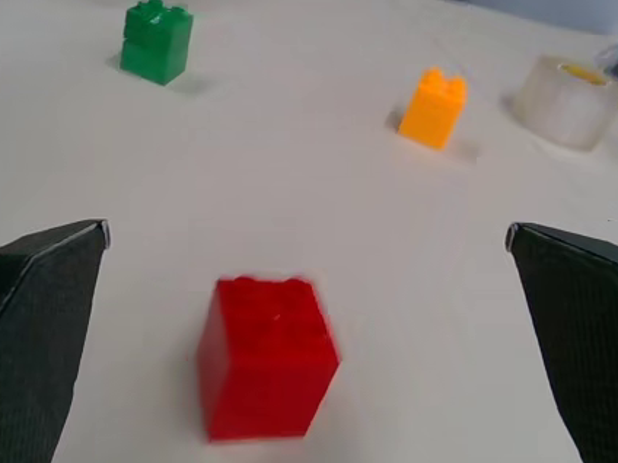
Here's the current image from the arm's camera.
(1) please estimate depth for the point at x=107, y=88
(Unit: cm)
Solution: 31.9 cm.
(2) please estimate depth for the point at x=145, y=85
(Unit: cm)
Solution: 33.5 cm.
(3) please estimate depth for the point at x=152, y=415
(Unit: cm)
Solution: 16.9 cm.
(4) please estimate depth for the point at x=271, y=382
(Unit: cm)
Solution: 15.8 cm.
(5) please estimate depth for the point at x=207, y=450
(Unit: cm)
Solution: 16.6 cm.
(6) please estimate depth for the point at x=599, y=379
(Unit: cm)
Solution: 7.8 cm.
